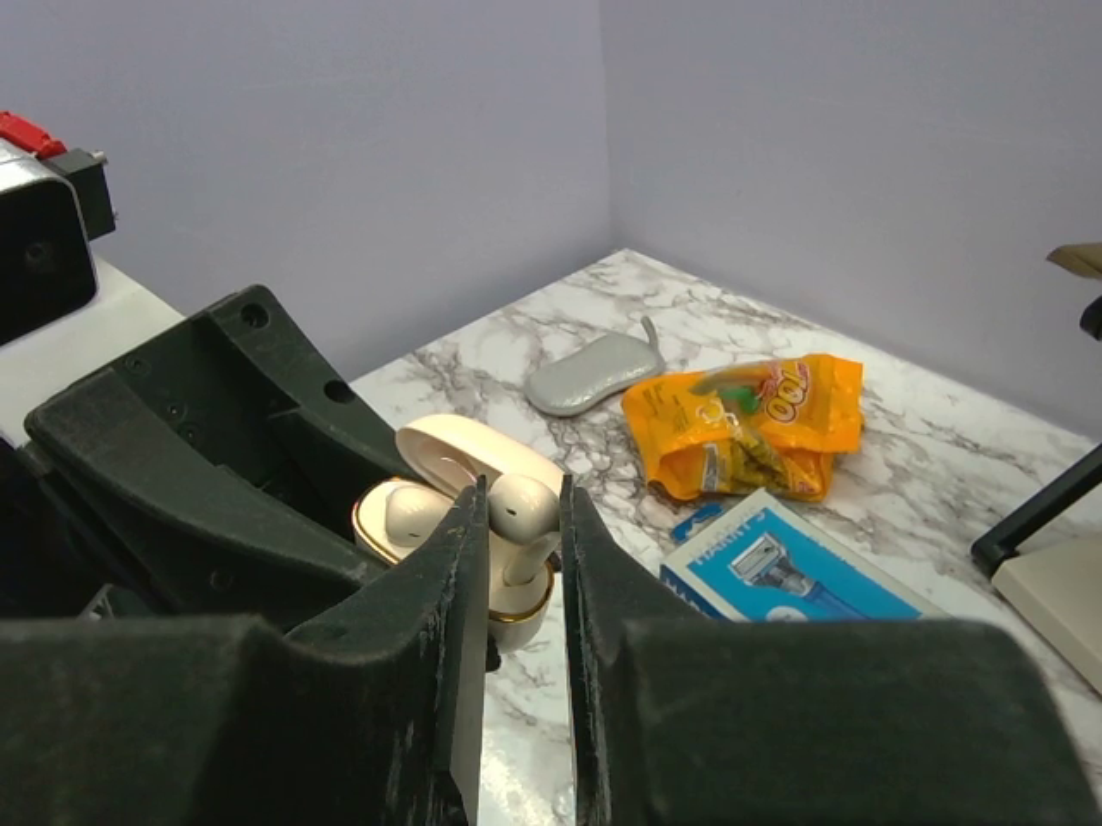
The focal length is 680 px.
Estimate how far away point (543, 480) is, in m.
0.16
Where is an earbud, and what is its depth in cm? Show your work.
Pixel: (415, 506)
Edges: (391, 543), (428, 488)
Span in pixels = sqrt((428 - 391)^2 + (543 - 488)^2) = 66 px
Physical span ≈ 1.5 cm
Depth = focal length * physical span / span in pixels = 680 * 1.5 / 66 = 15.5 cm
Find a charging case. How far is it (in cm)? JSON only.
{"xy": [450, 448], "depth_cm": 16.3}
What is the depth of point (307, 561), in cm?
15.7
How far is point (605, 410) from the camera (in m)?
0.70
